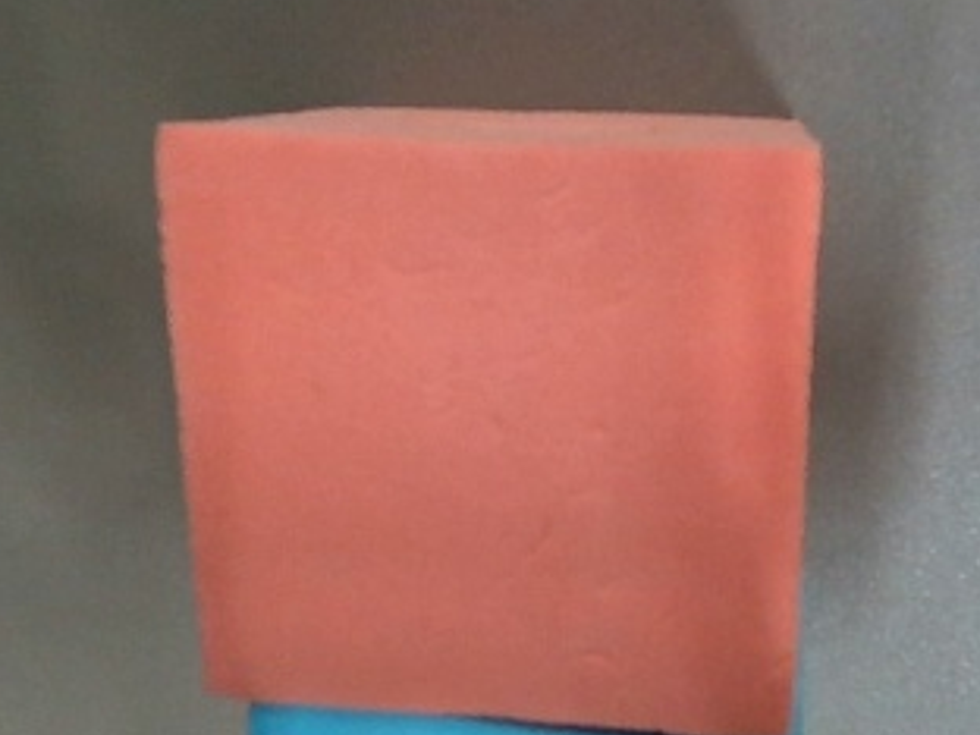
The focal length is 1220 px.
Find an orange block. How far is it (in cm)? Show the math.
Position in the image: (494, 353)
Edge pixels: (181, 411), (806, 431)
Span in pixels = √((806 - 181)² + (431 - 411)²) = 625 px
Real span ≈ 6.0 cm
Distance = focal length × real span / span in pixels = 1220 × 6.0 / 625 = 11.7 cm
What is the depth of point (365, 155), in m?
0.11
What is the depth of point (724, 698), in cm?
12.1
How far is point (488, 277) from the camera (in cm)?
11.3
